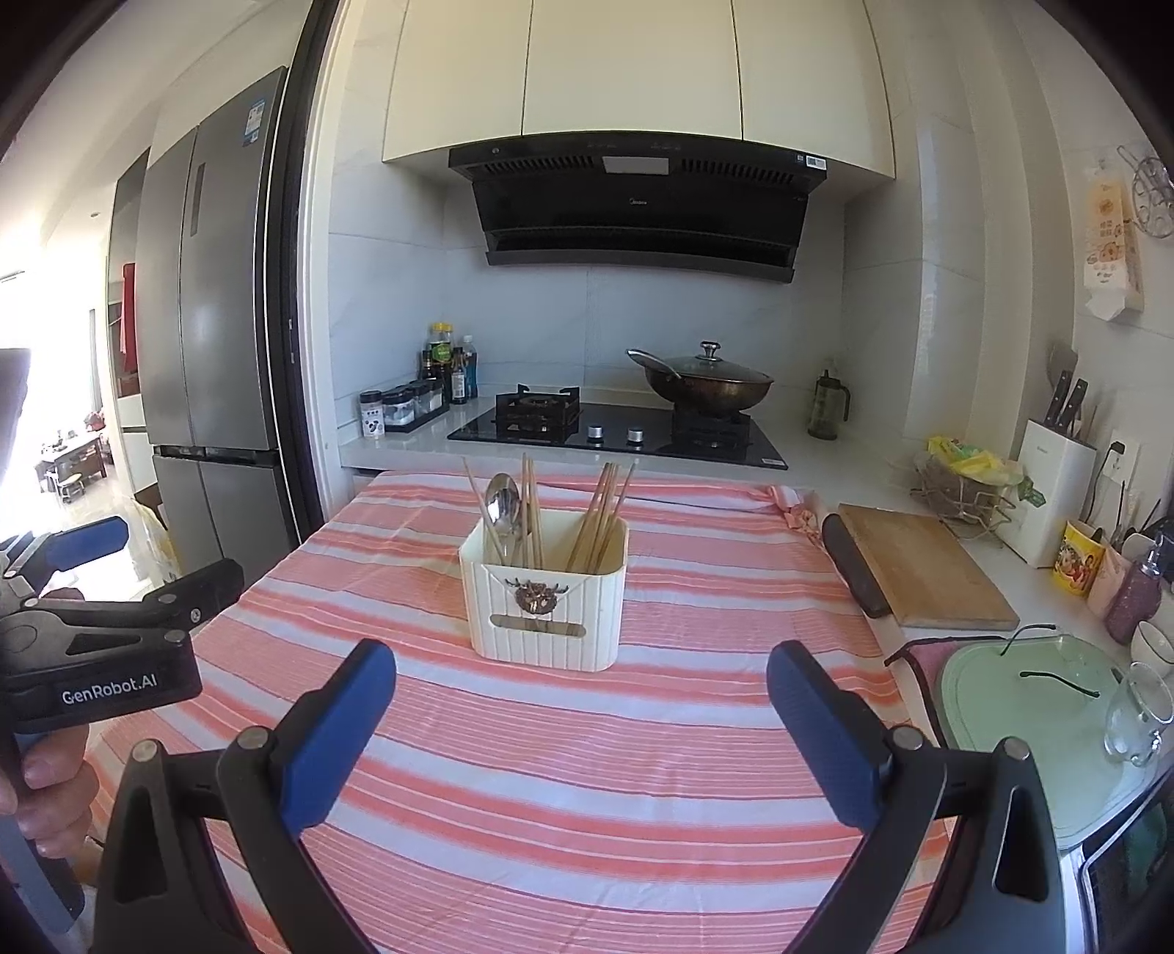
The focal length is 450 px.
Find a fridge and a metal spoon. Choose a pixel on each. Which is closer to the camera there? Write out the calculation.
Fridge: pixel (213, 488), depth ≈ 103.0 cm
Metal spoon: pixel (503, 501), depth ≈ 49.5 cm
Comparison: 49.5 < 103.0
Closer to the camera: metal spoon
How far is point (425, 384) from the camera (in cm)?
112.9
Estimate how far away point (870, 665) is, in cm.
42.6
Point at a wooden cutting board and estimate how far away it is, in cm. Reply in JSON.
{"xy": [931, 581], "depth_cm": 45.5}
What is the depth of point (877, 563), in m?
0.506
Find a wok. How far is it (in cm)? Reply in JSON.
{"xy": [706, 382], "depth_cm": 91.2}
